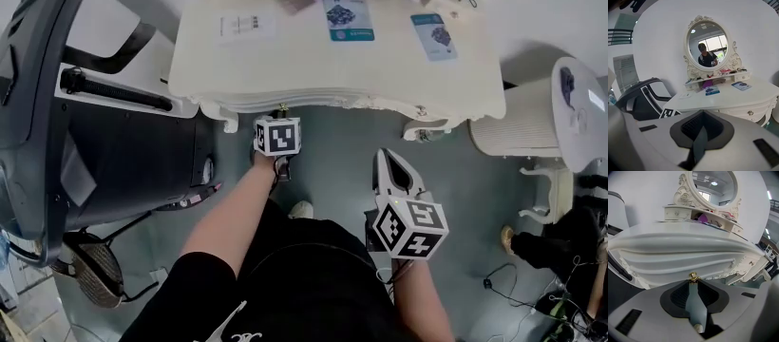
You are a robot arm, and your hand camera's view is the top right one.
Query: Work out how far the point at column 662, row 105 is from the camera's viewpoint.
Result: 0.598 metres
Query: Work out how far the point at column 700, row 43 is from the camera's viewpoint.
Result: 0.506 metres
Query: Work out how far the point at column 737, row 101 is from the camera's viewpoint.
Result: 0.224 metres
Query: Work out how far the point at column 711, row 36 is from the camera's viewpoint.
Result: 0.436 metres
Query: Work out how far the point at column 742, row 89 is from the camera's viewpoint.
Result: 0.277 metres
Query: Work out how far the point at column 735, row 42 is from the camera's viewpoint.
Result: 0.338 metres
